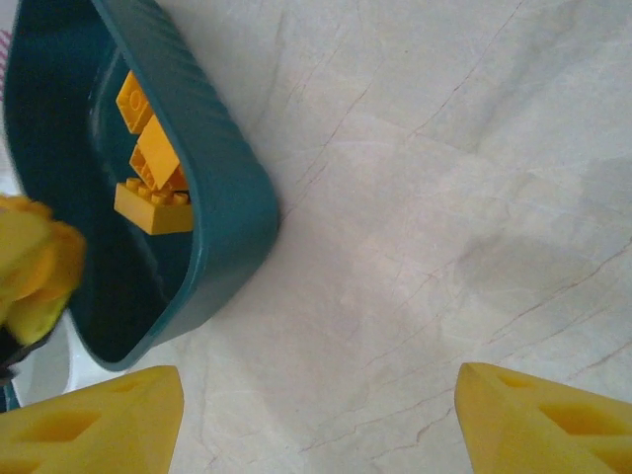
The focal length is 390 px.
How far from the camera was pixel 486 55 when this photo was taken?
0.15 m

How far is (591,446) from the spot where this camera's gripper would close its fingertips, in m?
0.05

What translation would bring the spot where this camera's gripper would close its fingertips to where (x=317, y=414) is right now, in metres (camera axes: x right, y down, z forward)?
(0.002, 0.064, 0.125)

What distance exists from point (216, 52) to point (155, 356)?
9.40 inches

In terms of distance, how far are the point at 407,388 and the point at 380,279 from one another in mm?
53

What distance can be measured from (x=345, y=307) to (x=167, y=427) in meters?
0.12

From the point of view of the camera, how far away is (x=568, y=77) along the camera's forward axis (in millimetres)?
134

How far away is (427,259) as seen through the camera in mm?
171

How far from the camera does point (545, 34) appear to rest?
136mm

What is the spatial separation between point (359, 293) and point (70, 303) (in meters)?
0.20

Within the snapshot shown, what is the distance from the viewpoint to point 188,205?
0.26 meters

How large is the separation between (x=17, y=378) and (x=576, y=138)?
45.8 centimetres

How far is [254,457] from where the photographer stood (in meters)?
0.26

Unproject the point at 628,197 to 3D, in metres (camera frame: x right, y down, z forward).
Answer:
(0.105, -0.013, 0.127)

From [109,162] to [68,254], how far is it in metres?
0.15

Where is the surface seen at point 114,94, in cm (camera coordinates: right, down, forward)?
(-16.0, -11.7, 31.3)

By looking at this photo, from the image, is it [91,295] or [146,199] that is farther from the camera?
[91,295]

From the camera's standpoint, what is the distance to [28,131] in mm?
303

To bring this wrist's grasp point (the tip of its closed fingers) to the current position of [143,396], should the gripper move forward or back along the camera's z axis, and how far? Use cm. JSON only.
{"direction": "back", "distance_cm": 1.8}

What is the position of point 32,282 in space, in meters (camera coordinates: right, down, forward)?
(-0.135, 0.022, 0.186)

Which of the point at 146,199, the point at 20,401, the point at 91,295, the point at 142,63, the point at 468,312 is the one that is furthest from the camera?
the point at 20,401

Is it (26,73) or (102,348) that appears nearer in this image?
(102,348)

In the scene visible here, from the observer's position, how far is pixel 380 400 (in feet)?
0.63

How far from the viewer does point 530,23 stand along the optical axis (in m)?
0.14

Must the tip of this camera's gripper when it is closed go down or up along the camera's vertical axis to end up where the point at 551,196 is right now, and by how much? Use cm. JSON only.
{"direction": "up", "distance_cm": 5.0}

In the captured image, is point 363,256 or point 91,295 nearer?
point 363,256

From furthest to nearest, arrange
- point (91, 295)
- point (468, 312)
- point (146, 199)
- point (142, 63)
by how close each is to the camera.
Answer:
point (91, 295)
point (146, 199)
point (142, 63)
point (468, 312)
